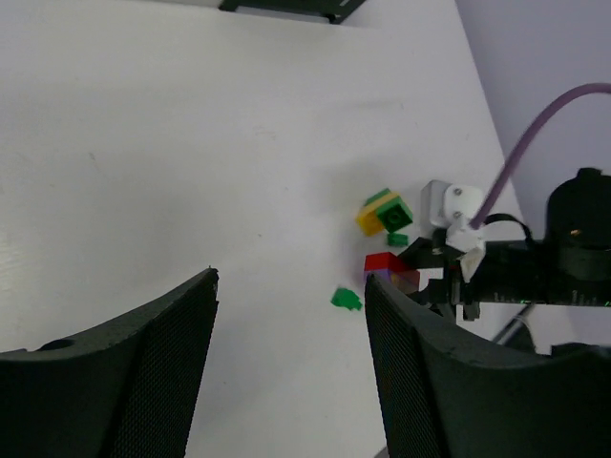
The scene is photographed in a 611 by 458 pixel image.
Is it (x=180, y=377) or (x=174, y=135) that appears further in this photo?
(x=174, y=135)

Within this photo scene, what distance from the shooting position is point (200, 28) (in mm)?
381

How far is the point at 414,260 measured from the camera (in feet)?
1.34

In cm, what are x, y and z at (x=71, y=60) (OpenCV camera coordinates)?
(-19.2, -14.1, 30.4)

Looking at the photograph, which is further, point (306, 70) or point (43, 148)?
point (306, 70)

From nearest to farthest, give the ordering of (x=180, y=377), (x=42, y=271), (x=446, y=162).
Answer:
1. (x=180, y=377)
2. (x=42, y=271)
3. (x=446, y=162)

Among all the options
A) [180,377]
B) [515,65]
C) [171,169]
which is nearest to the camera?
[180,377]

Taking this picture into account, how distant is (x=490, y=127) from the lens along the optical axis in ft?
2.41

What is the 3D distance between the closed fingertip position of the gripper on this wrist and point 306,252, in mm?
265

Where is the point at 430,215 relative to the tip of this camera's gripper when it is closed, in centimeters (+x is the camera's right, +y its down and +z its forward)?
(10.0, -3.0, 12.9)

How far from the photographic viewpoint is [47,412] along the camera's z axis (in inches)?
2.25

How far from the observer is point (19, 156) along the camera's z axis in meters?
0.27

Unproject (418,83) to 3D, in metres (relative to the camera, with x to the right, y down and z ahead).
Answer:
(0.187, -0.241, 0.606)

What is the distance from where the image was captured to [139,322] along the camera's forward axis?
3.55 inches

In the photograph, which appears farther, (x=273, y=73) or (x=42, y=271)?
(x=273, y=73)

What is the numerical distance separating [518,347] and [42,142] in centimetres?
71.8

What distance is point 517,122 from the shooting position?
0.75 meters

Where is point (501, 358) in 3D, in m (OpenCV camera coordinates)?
(0.035, 0.022, 0.065)

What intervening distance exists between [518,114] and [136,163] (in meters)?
0.74

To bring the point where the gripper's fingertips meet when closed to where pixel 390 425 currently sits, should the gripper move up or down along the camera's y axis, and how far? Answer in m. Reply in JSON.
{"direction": "down", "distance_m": 0.037}

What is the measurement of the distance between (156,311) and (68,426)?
3.8 centimetres

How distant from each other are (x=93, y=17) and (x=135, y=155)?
0.409ft

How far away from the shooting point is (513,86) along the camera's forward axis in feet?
2.43

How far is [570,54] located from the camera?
2.172 feet

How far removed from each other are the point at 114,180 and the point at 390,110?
1.307 feet

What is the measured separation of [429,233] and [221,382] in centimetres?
22.1

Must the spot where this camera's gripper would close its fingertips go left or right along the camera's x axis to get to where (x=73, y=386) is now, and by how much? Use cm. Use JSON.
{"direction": "left", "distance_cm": 3.1}
